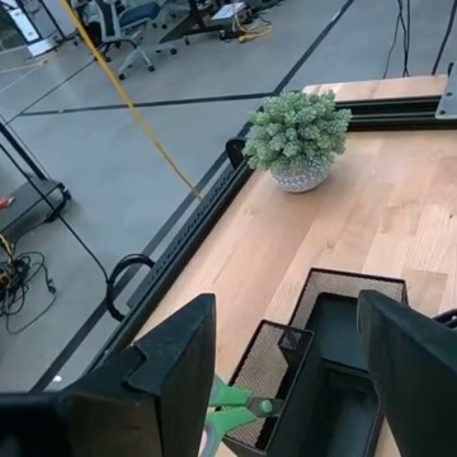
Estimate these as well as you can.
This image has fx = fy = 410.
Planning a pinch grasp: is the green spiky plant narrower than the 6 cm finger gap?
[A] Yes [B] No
B
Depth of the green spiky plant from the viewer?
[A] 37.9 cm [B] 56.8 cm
B
